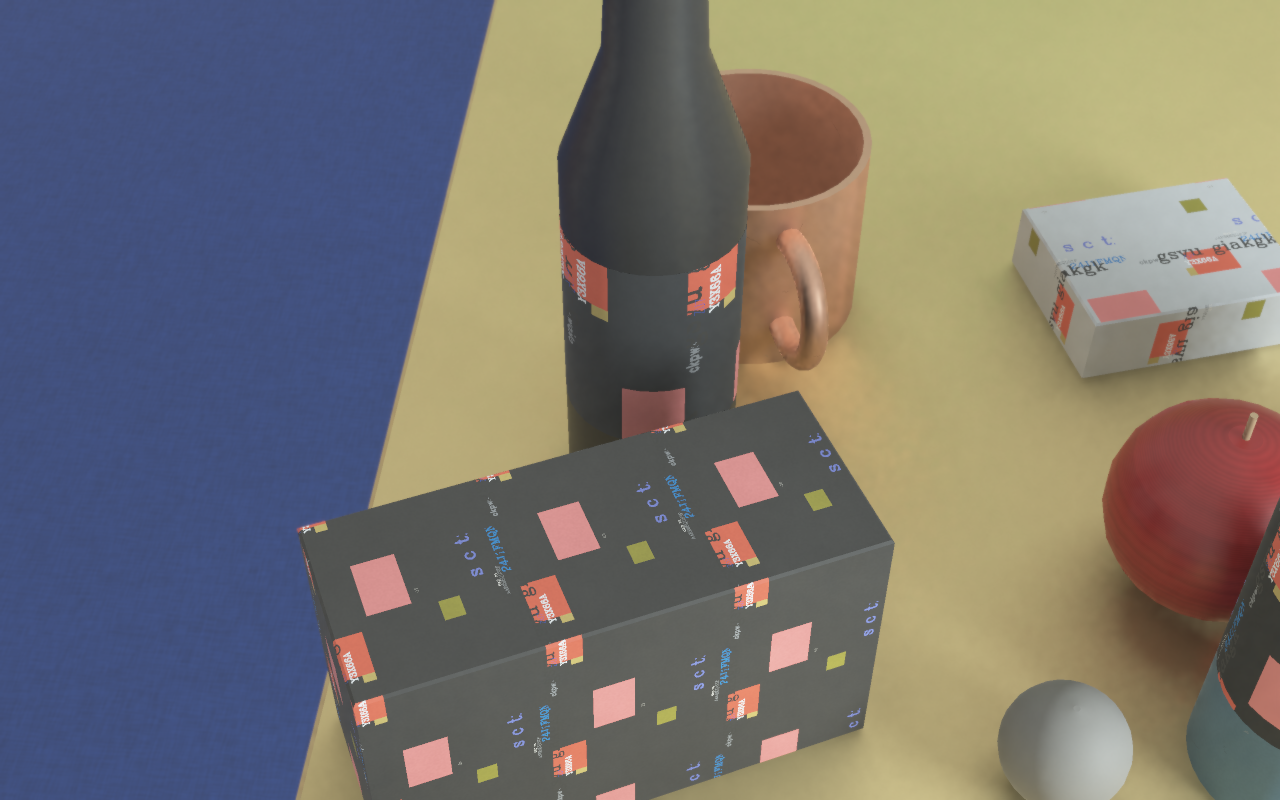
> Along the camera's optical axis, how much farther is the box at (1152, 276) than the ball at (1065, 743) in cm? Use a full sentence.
From the camera, the box at (1152, 276) is more distant than the ball at (1065, 743) by 15.7 cm.
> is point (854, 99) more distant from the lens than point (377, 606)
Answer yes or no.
yes
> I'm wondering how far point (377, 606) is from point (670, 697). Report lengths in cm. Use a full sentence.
From point (670, 697) to point (377, 606) it is 9.0 cm.
